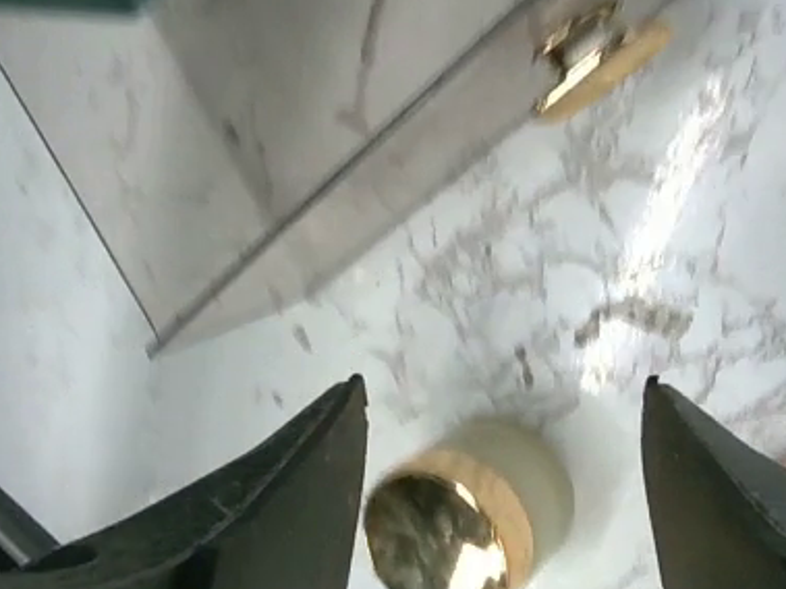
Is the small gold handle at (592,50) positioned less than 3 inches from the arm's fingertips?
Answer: No.
